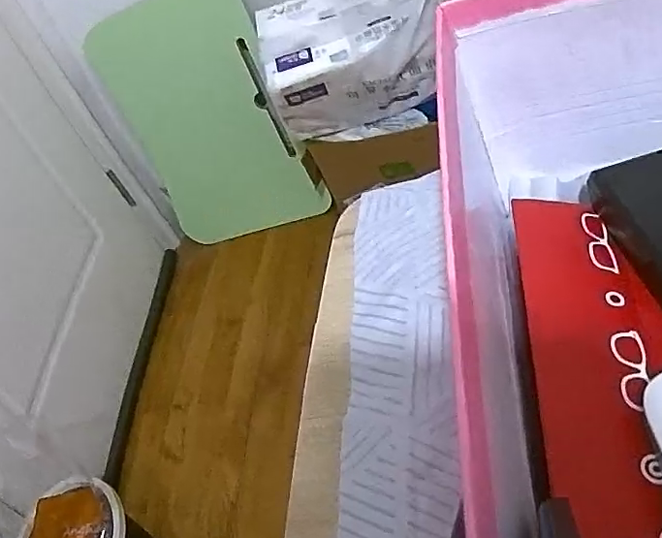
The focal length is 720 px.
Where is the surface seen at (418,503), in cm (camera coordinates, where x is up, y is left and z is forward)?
(-7.9, -2.8, 23.7)

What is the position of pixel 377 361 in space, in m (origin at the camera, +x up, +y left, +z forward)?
(-0.036, -0.018, 0.287)

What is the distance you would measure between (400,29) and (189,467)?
2.652 feet

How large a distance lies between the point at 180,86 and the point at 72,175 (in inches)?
10.99

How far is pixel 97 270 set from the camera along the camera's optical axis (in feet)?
4.699

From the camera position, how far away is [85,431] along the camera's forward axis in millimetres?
1284

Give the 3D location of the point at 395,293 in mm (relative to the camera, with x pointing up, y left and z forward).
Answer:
(-10, -27, 304)

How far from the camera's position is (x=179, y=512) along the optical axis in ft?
3.883

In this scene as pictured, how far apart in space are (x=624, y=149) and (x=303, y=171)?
1.229m

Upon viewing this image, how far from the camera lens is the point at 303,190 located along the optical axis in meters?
1.515

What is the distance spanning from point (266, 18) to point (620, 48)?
3.326ft

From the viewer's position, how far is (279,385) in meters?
1.271

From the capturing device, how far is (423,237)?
0.319 meters

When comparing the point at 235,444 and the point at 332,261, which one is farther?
the point at 235,444

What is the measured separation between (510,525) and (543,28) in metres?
0.178

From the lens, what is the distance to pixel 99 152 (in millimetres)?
1511

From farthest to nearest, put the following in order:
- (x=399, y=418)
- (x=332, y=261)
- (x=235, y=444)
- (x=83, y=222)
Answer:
(x=83, y=222) > (x=235, y=444) > (x=332, y=261) > (x=399, y=418)

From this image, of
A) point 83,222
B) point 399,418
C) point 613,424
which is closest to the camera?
point 613,424

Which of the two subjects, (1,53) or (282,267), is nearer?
(1,53)

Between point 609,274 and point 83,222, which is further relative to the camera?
point 83,222

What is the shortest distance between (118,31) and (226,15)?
235 millimetres

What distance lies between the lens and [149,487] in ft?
4.100

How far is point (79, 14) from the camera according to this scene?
4.503ft
